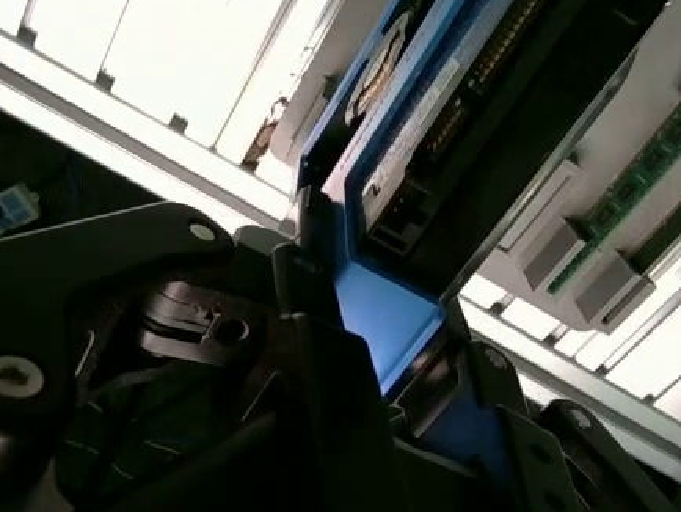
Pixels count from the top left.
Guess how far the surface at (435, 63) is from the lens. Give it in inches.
5.3
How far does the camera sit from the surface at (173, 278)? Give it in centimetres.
10.0
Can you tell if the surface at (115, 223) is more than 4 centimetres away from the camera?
Yes.
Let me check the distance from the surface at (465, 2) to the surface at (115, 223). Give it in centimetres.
8.4
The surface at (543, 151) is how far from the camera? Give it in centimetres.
12.1
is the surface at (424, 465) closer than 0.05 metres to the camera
No.
